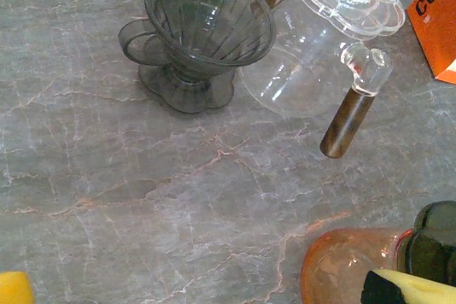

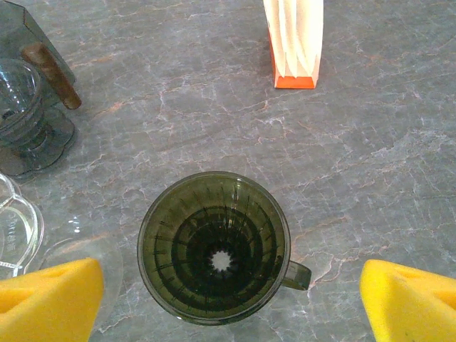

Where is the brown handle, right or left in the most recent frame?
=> left
